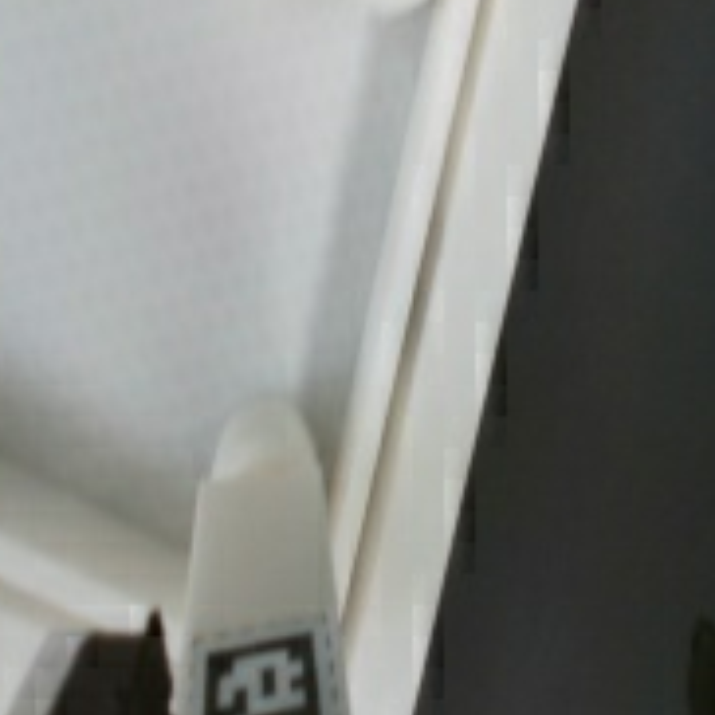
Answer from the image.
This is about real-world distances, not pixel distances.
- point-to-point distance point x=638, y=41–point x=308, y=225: 0.110 m
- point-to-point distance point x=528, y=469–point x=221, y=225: 0.110 m
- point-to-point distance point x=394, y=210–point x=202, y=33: 0.062 m
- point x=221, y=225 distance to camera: 0.188 m
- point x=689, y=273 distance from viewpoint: 0.207 m
